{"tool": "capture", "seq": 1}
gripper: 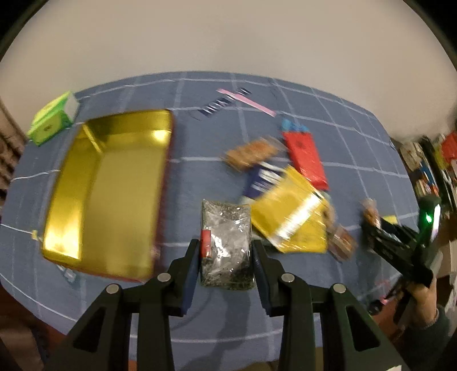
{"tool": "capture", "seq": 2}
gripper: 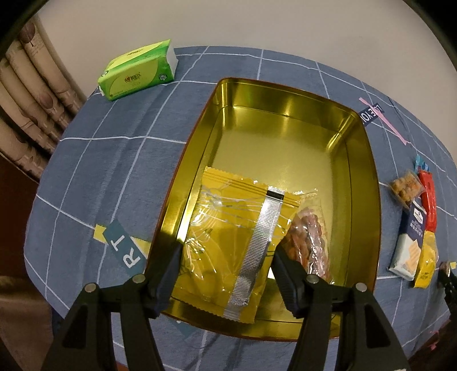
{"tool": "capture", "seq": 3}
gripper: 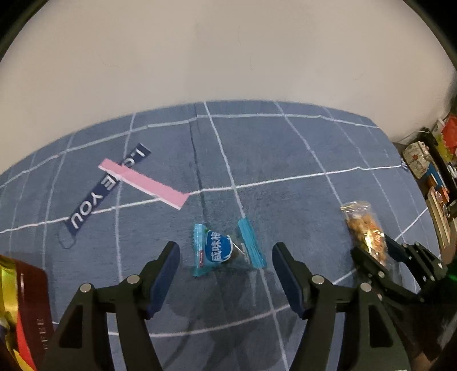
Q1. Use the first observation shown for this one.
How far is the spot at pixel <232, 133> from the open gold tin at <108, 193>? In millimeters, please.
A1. Roughly 219 mm

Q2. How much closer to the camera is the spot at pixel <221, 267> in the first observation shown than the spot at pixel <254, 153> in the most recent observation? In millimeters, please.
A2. 97 mm

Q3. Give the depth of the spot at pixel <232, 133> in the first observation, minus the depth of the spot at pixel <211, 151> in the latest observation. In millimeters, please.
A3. 86 mm

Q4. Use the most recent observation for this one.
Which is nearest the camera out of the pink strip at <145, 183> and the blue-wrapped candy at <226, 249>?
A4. The blue-wrapped candy

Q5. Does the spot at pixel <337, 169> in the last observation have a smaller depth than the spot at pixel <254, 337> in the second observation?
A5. Nope

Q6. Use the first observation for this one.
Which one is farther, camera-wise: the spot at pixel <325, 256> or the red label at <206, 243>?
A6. The spot at pixel <325, 256>

